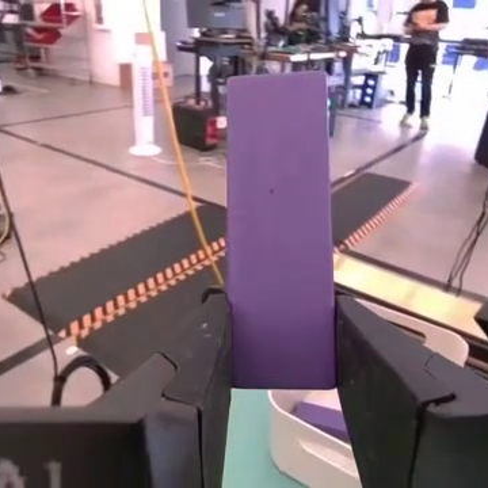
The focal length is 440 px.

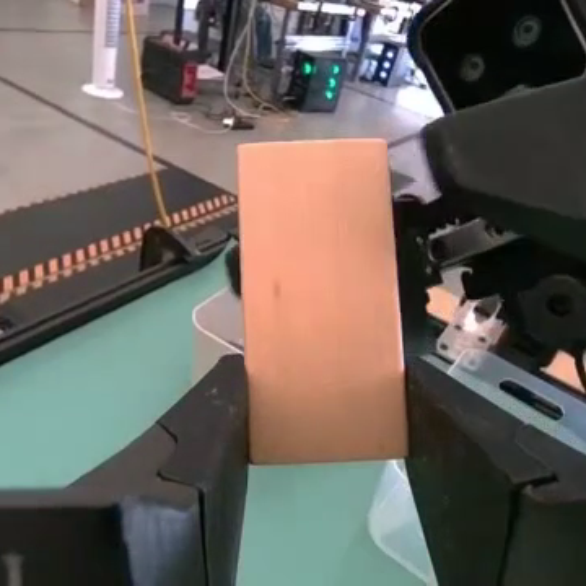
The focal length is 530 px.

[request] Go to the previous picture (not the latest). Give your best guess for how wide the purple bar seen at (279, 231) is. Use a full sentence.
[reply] The width across the purple bar seen at (279, 231) works out to 0.024 m.
